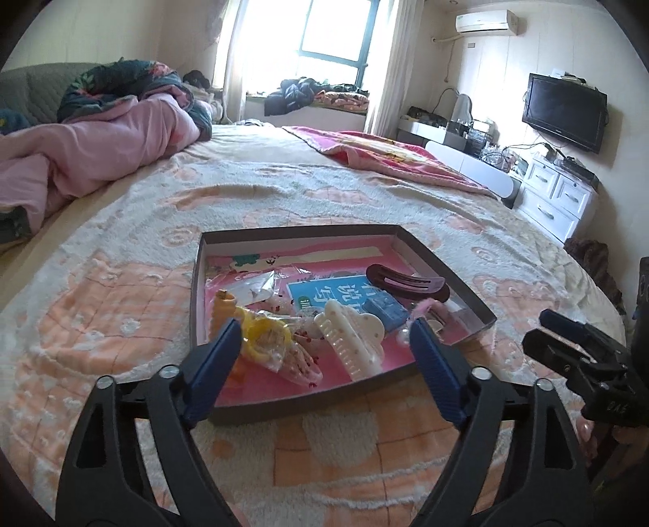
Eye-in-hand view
Operator: Depth to point [219, 139], please. Report lengths in cm.
Robot: I'd say 99.4cm.
Operator: Under 20cm from the camera, point [498, 339]? Yes or no?
Robot: no
Operator: Ranking point [376, 123] and point [239, 305] by distance from the camera, which comes out farther?
Robot: point [376, 123]
Operator: Which one is more distant from the lens: point [335, 63] or point [422, 297]?
Robot: Point [335, 63].
Operator: How far does point [406, 89] lie from the point of view of this shot? Report lengths in cm.
Robot: 237.0cm from the camera.
